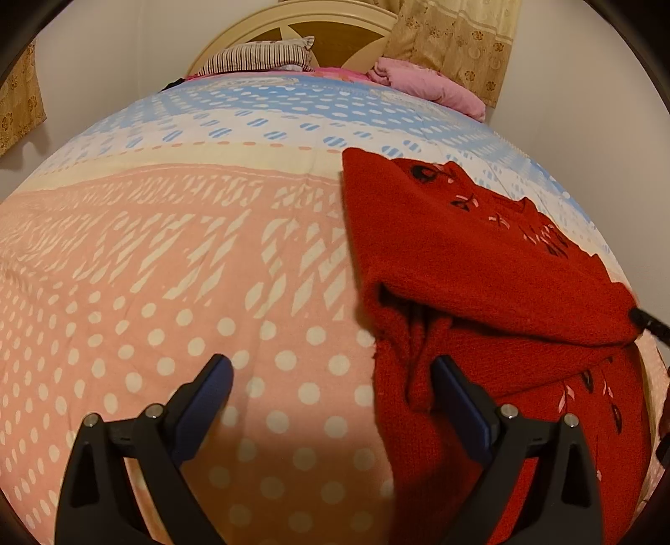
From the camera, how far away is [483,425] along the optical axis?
0.204 ft

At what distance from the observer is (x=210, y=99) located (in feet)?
1.459

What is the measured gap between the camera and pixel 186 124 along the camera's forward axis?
30.2 centimetres

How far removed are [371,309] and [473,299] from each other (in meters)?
0.053

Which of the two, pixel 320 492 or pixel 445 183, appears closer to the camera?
pixel 320 492

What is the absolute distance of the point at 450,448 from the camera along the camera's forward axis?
0.086 metres

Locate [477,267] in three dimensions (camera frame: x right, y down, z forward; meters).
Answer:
(0.089, -0.011, 0.132)

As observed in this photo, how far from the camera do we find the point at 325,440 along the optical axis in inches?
3.72

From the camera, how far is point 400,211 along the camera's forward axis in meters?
0.163

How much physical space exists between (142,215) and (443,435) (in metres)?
0.252

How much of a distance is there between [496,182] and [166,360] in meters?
0.468

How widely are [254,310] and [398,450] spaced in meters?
0.099

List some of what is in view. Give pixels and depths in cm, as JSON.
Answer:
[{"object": "red sweater", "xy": [482, 260], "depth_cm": 13.6}]

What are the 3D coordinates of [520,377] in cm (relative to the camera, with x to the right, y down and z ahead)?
(10.4, 4.9, 10.2)

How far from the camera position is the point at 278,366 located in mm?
113

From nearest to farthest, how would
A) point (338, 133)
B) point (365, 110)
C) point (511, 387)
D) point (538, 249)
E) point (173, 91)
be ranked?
1. point (511, 387)
2. point (538, 249)
3. point (338, 133)
4. point (365, 110)
5. point (173, 91)

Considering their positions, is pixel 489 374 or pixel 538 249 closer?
pixel 489 374

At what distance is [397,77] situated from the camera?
85.3 centimetres
